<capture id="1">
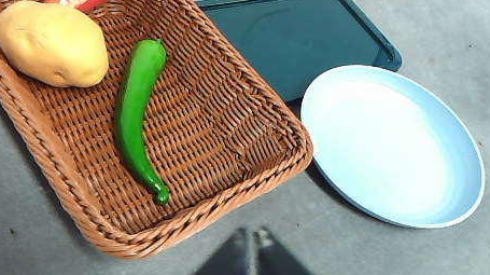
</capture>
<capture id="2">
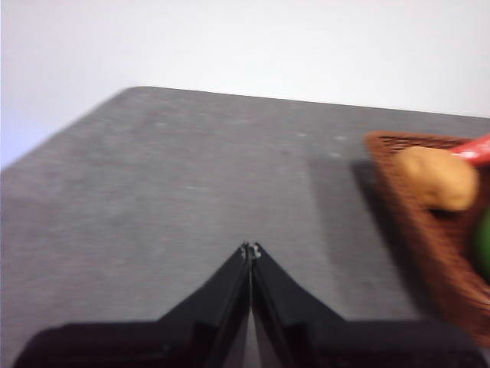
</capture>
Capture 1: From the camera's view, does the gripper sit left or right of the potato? Right
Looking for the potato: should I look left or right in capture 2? Right
